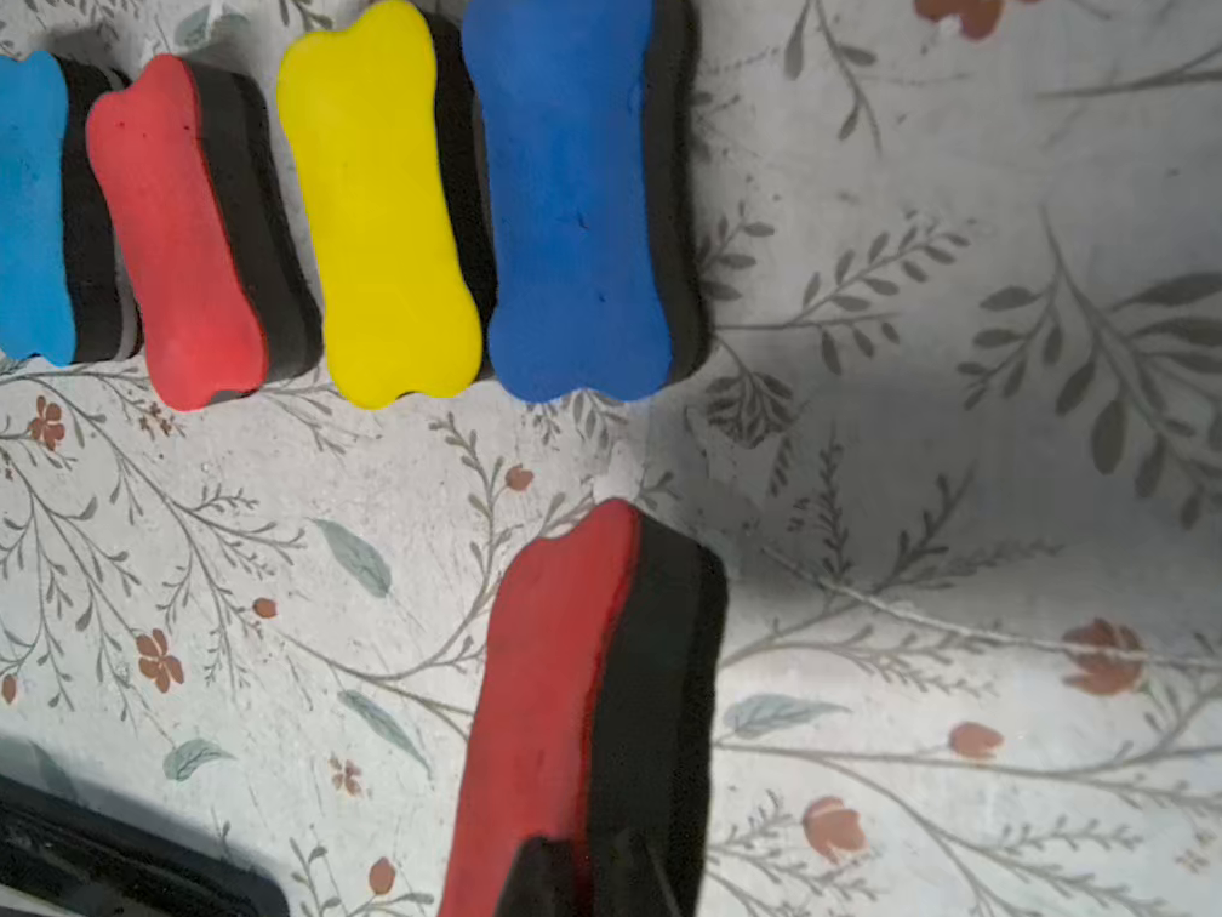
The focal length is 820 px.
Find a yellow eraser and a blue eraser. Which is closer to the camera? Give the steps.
Yellow eraser: at (365, 98), depth ≈ 15.9 cm
Blue eraser: at (575, 38), depth ≈ 13.7 cm
Depths: 13.7 < 15.9
Closer to the camera: blue eraser
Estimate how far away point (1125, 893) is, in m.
0.14
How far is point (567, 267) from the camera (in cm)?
14.4
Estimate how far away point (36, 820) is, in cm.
26.5
